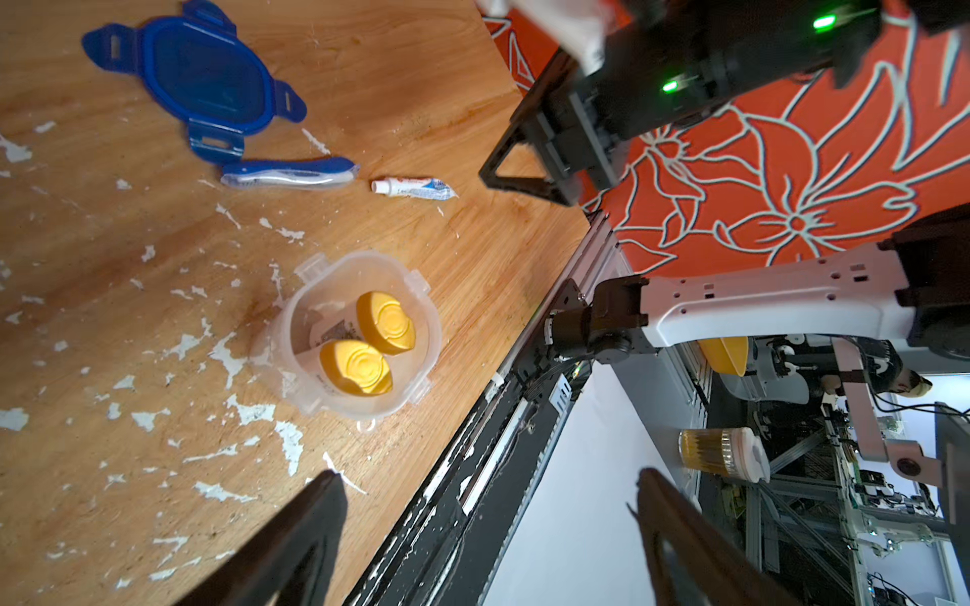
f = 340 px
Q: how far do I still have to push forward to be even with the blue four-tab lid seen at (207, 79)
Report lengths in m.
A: 0.242
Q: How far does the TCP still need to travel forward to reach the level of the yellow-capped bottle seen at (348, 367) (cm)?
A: 8.4
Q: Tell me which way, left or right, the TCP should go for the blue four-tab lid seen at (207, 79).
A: left
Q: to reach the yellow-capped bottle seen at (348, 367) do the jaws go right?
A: No
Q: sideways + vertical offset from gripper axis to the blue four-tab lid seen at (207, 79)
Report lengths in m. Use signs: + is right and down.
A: (-0.219, -0.108)
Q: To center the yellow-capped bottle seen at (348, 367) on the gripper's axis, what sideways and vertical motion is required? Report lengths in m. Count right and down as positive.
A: (-0.076, 0.027)
